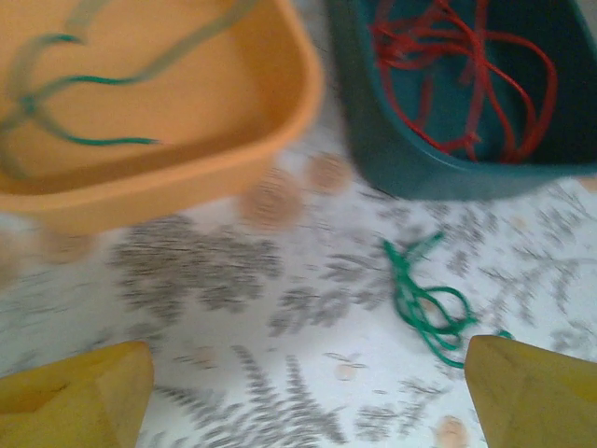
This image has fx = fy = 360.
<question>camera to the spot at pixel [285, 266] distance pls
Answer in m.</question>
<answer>0.201 m</answer>
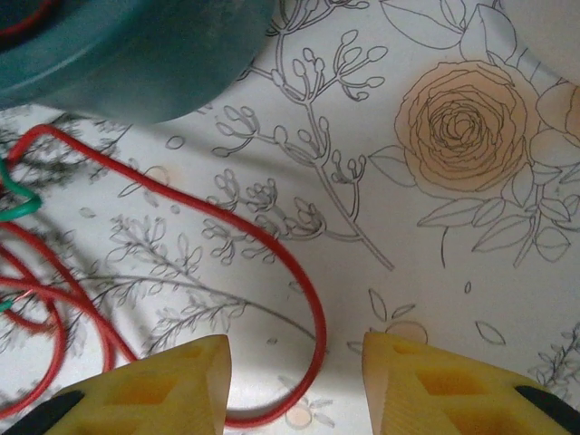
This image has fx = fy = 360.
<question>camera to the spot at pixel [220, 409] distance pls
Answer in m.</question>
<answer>0.084 m</answer>
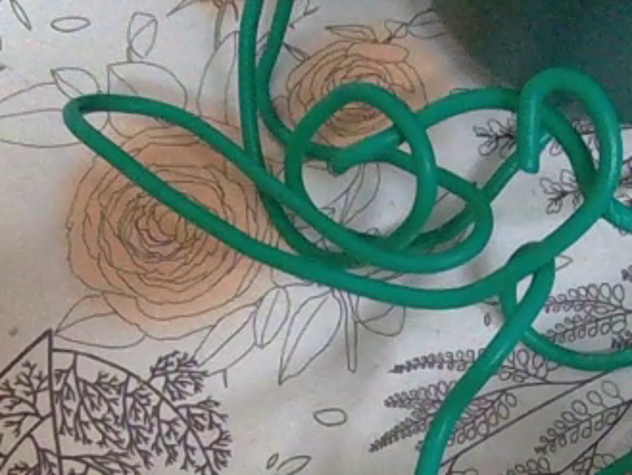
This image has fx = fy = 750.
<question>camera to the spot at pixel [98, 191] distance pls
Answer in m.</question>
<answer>0.145 m</answer>
